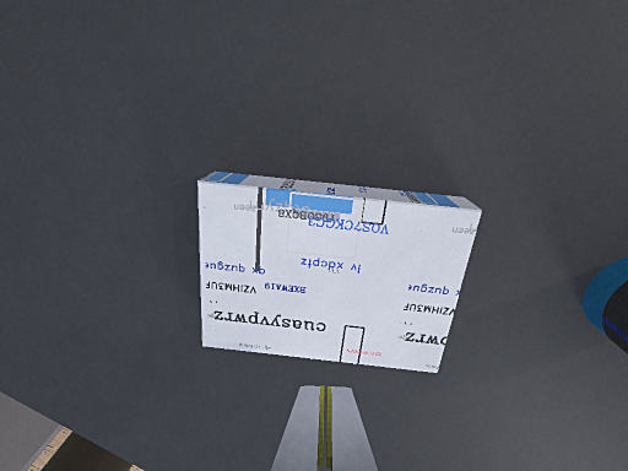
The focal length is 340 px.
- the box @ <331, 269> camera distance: 6.5 inches
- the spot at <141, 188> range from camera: 7.2 inches
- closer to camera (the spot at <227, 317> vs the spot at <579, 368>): the spot at <227, 317>
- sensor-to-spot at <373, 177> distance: 6.9 inches
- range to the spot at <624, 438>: 8.9 inches
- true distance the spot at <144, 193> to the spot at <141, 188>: 0.1 inches
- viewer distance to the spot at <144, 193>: 7.3 inches
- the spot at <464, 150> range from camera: 6.6 inches
